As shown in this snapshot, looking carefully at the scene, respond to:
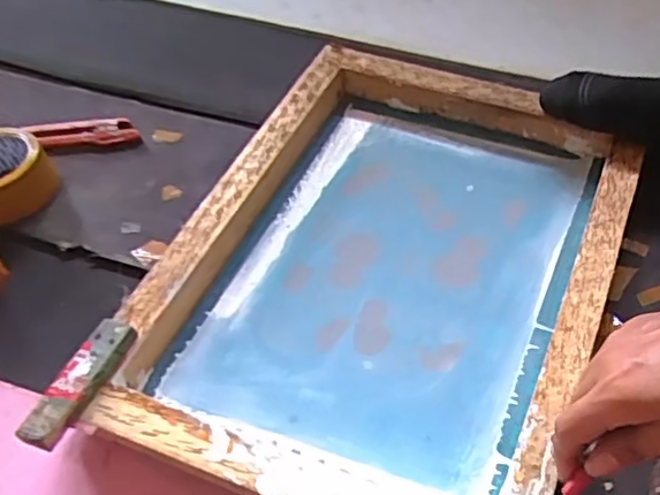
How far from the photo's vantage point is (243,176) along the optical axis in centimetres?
64.0

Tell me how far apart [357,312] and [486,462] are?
16.9cm

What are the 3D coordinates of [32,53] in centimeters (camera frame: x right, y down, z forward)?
(-35.7, -23.8, 89.1)

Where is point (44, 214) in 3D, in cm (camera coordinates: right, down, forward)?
(-27.3, -3.0, 69.6)

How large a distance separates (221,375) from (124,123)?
1.090 feet

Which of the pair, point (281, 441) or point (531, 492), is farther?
point (281, 441)

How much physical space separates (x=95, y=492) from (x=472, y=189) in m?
0.42

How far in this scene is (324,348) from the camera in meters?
0.55

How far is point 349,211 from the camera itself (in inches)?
25.15

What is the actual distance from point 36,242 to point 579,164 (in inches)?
21.24

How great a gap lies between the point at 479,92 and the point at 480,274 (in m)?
0.21

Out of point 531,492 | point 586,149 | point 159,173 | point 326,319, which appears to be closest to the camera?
point 531,492

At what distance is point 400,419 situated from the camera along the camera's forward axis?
497mm

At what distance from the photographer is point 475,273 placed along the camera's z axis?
572 mm

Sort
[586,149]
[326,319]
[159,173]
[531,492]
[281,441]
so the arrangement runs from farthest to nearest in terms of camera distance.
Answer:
[159,173], [586,149], [326,319], [281,441], [531,492]

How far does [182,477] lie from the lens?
0.51 m

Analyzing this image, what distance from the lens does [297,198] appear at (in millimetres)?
659

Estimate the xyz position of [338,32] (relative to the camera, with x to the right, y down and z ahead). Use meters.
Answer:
(0.016, -0.274, 0.851)

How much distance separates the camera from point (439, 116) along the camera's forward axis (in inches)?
27.41

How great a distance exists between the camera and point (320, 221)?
2.083 feet

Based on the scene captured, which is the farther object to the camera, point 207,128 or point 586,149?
point 207,128

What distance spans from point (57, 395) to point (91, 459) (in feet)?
0.21

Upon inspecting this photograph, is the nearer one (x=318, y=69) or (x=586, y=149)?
(x=586, y=149)
